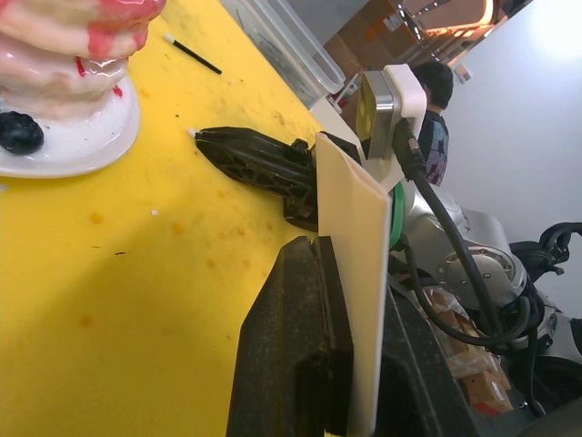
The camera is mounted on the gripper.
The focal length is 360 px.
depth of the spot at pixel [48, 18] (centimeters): 10.1
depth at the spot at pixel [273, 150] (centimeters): 22.4
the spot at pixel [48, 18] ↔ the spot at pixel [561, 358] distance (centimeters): 34.5
